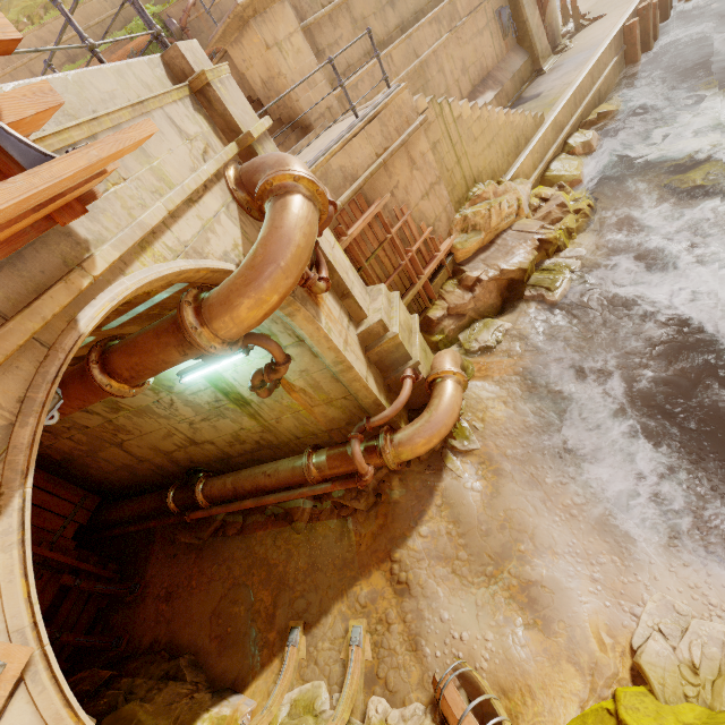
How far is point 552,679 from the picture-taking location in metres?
3.93

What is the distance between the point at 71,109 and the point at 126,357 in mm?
2178

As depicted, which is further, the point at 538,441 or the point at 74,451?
the point at 74,451

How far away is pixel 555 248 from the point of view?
8.87 m

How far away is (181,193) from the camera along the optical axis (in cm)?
315

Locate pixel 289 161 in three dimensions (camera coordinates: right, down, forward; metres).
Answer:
(-0.74, -2.04, 3.68)

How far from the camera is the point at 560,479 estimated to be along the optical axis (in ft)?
18.1

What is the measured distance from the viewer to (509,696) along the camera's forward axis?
13.0ft

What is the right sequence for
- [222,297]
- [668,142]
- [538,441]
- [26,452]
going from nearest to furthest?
[26,452] < [222,297] < [538,441] < [668,142]

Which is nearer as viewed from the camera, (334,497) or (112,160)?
(112,160)

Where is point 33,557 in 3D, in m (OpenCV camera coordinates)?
(-7.06, 4.19, 7.77)

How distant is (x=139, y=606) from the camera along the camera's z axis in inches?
304

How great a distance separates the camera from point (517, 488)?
5.62m

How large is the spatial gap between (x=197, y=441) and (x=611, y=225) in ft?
34.9

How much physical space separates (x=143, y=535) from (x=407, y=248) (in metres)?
9.23

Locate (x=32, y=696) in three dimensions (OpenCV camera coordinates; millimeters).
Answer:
(-1401, 1416, 1538)

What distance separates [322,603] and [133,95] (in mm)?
7026

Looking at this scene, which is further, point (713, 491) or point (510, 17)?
point (510, 17)

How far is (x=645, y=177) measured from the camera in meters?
9.98

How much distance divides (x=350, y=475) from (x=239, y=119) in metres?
5.48

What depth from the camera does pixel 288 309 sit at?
448 centimetres

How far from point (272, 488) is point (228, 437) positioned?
1.30 metres

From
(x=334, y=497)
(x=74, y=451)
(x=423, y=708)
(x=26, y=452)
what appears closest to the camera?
(x=26, y=452)
